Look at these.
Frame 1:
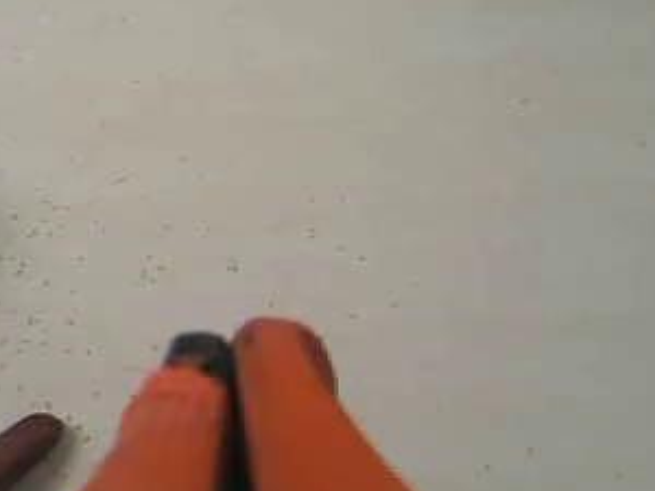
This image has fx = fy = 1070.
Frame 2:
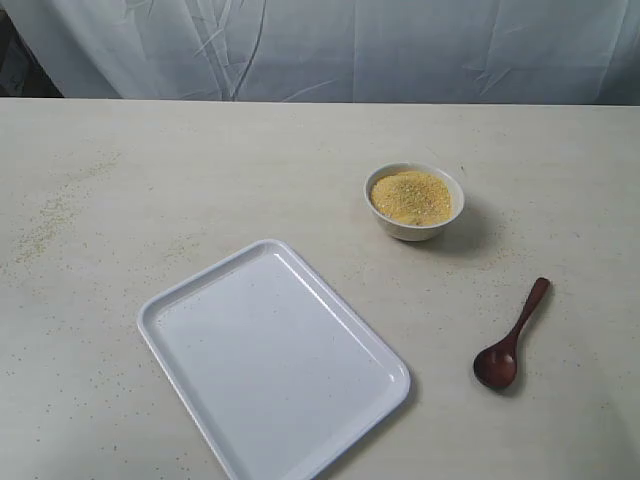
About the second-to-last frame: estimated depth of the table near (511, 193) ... 47.7 cm
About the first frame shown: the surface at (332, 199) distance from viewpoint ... 46.3 cm
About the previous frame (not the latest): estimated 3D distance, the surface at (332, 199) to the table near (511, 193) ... 7.8 cm
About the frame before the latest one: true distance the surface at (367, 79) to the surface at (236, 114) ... 7.7 cm
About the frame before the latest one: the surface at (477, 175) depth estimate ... 48.6 cm
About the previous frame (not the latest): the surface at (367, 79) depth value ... 54.8 cm
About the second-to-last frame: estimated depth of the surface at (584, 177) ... 49.0 cm
